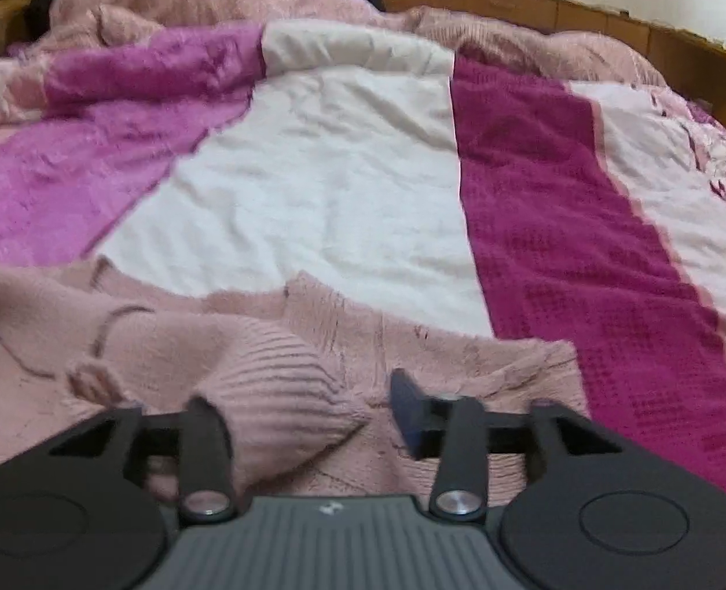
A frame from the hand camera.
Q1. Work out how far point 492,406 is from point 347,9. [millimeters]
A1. roughly 1135 millimeters

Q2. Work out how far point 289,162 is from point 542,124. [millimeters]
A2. roughly 291 millimeters

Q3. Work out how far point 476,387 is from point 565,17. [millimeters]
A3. roughly 2310 millimeters

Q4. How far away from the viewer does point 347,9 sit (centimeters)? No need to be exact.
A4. roughly 97 centimeters

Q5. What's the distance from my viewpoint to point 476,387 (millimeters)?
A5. roughly 198 millimeters

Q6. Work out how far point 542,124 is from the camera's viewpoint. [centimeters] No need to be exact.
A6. roughly 44 centimeters

